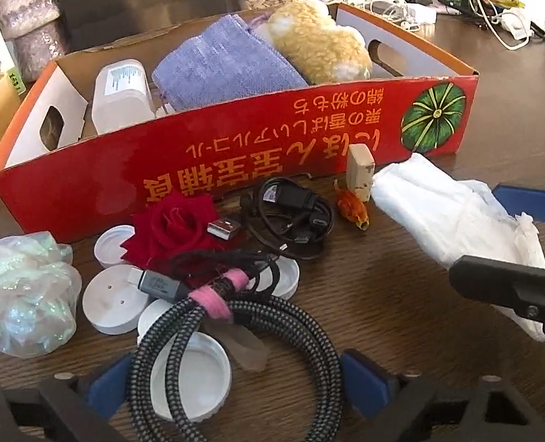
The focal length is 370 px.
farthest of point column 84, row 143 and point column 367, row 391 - point column 84, row 143
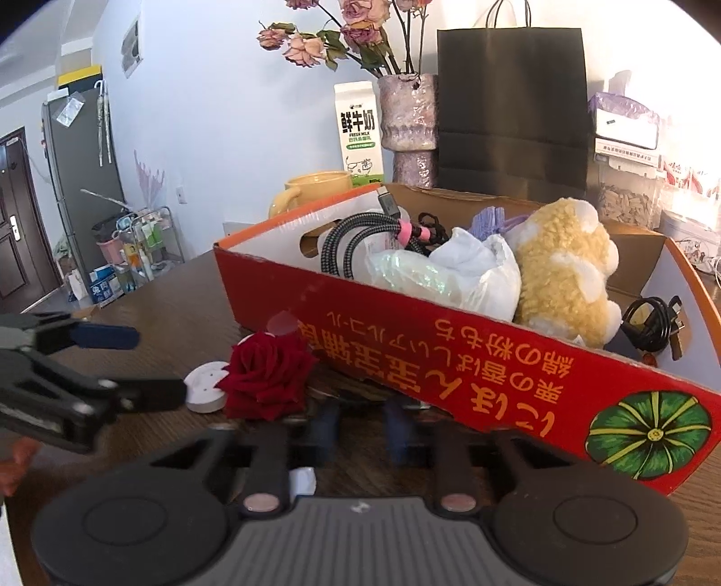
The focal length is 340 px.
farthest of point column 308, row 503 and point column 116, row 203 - point column 116, row 203
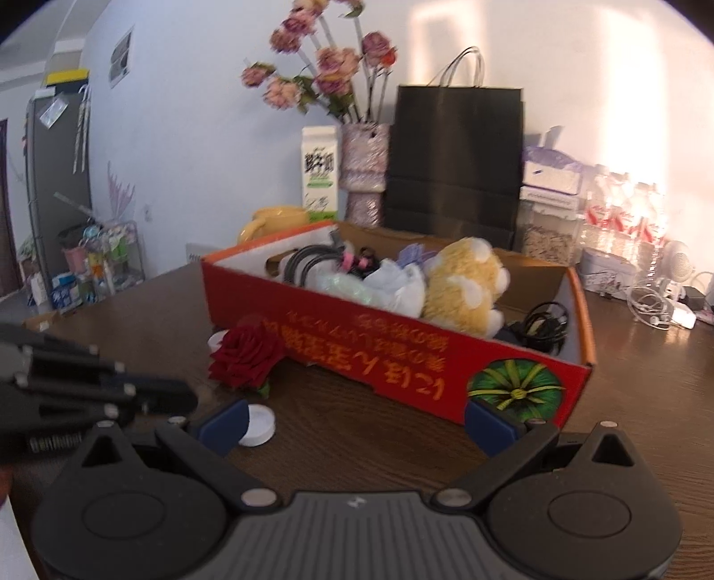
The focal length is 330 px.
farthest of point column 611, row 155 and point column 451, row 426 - point column 611, row 155
